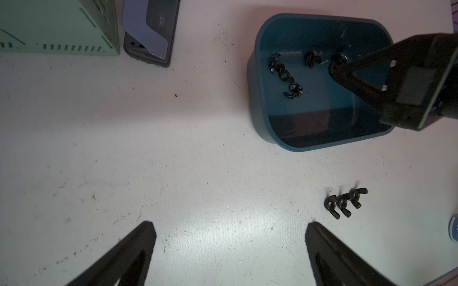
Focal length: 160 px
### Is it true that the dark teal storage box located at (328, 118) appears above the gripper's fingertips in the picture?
yes

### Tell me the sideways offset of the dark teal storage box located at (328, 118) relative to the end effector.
right 183 millimetres

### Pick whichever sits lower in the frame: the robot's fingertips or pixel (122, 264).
pixel (122, 264)

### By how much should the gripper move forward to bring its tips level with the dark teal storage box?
218 millimetres

